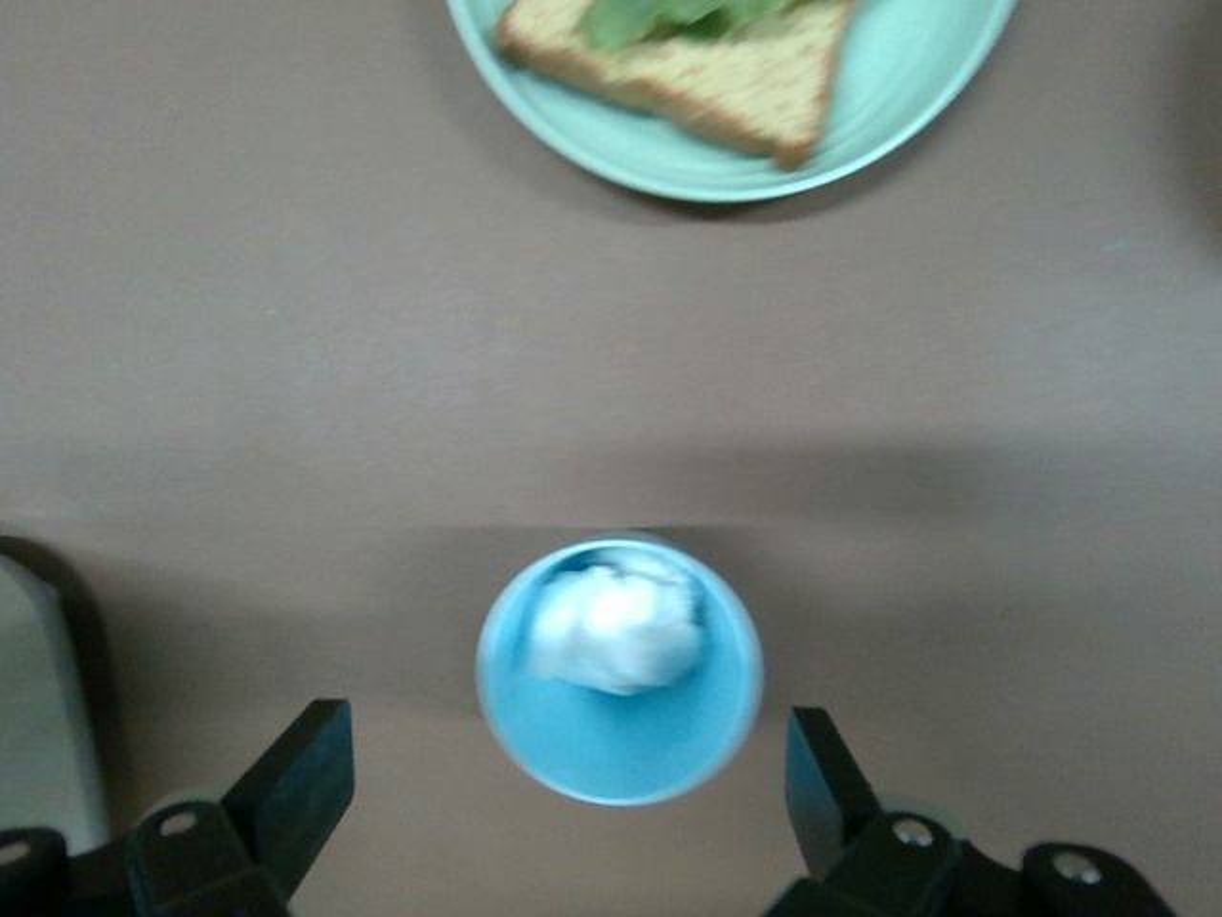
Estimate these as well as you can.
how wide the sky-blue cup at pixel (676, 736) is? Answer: roughly 85 millimetres
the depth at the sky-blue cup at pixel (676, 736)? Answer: roughly 232 millimetres
